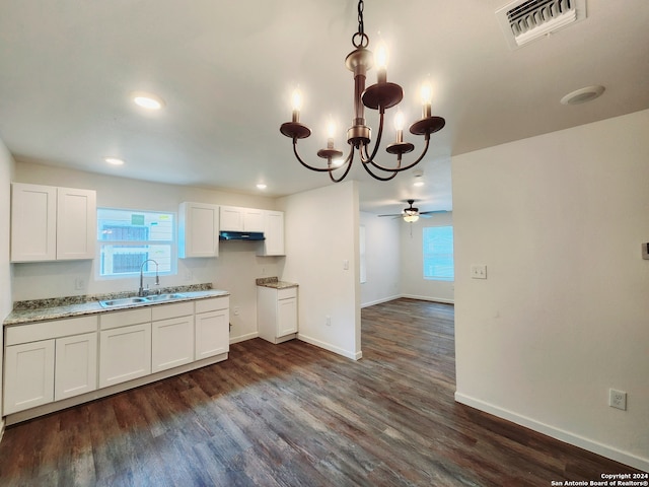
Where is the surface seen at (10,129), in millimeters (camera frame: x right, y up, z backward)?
(-2436, 886, -2062)

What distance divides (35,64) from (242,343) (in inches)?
156

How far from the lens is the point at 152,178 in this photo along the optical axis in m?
3.46

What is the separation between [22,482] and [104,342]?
117cm

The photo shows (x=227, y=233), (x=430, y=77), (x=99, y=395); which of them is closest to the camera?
(x=430, y=77)

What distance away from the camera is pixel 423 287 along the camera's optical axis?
770cm

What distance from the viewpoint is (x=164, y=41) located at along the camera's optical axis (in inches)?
48.1

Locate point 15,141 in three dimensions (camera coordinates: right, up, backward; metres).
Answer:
(-2.65, 0.87, -2.28)

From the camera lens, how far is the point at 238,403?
2652 millimetres

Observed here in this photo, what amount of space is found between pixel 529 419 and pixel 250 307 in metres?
3.85

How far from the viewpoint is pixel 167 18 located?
1108 mm

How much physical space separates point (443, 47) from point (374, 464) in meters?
2.58

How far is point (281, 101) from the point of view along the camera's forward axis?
67.5 inches

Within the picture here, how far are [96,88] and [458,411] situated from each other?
12.2 ft

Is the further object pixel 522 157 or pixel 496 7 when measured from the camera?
pixel 522 157

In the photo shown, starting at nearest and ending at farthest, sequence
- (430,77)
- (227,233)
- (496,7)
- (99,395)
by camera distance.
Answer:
(496,7), (430,77), (99,395), (227,233)

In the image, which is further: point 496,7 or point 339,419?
point 339,419

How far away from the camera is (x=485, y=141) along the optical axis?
7.75 feet

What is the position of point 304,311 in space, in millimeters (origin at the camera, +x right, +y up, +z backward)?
(-328, -1135, -4406)

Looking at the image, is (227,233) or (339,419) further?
(227,233)

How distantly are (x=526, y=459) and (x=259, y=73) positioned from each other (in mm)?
3116

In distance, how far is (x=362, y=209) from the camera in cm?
634

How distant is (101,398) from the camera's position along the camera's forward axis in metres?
2.76
